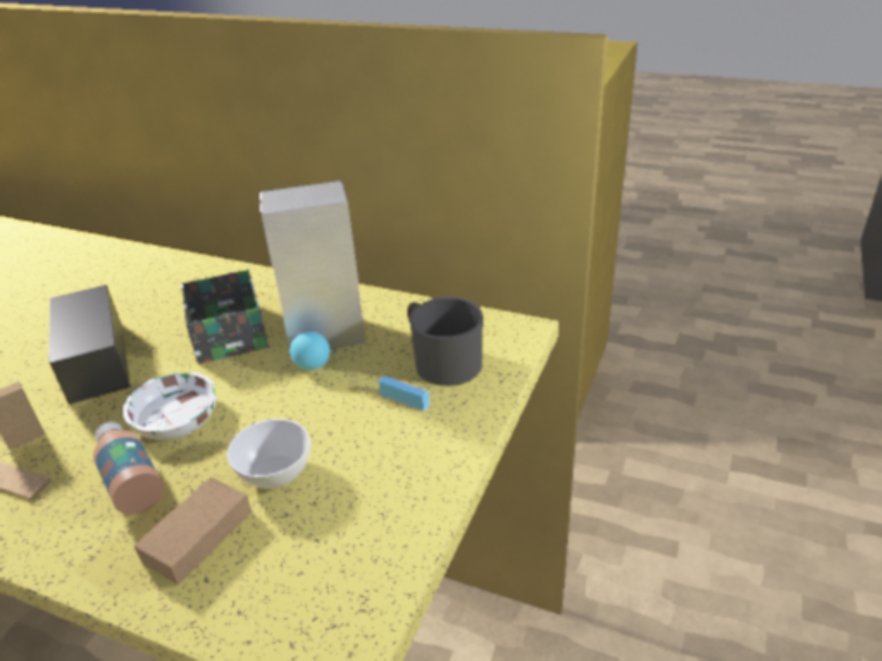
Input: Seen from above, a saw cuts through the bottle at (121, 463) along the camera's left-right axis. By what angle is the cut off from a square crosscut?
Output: Roughly 33°.
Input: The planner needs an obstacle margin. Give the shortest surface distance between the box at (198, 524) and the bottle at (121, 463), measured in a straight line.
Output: Roughly 39 mm.
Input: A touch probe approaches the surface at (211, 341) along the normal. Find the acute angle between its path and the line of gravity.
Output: Roughly 90°.
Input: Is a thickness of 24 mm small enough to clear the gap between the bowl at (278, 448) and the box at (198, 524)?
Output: No.
